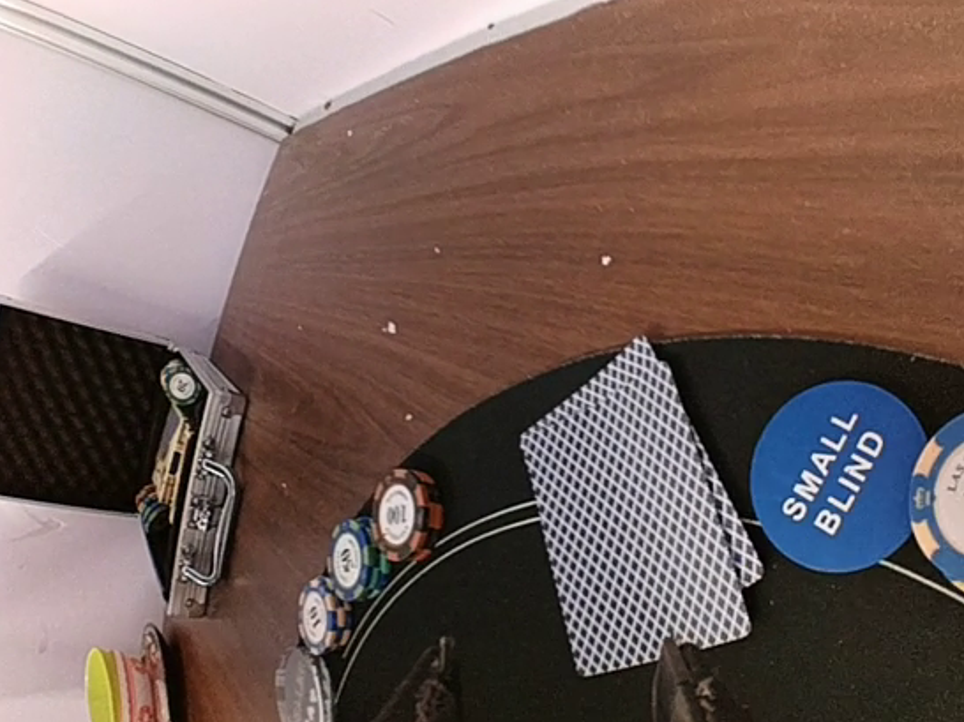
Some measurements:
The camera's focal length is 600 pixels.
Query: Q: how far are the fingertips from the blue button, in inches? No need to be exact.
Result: 3 inches
